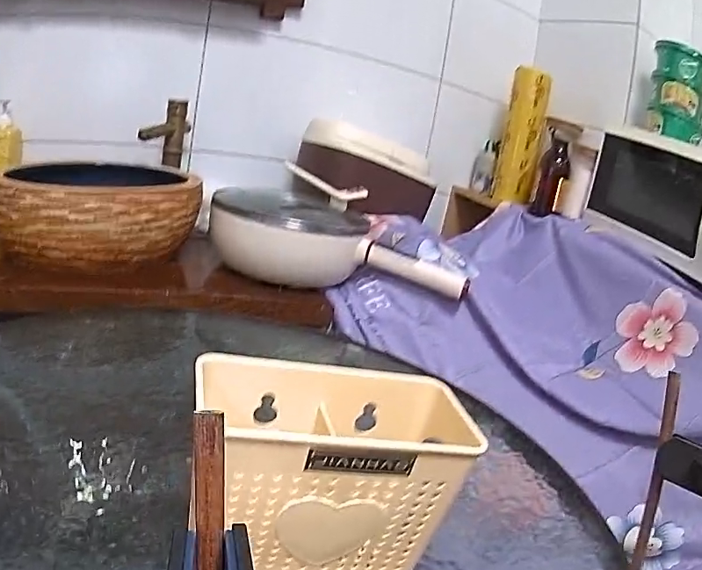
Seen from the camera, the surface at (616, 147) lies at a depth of 107.4 centimeters.
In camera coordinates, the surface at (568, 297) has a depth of 100.3 centimeters.
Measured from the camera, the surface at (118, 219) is 74.9 centimeters away.
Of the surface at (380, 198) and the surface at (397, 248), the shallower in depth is the surface at (397, 248).
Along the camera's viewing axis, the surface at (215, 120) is 116.7 centimeters out.
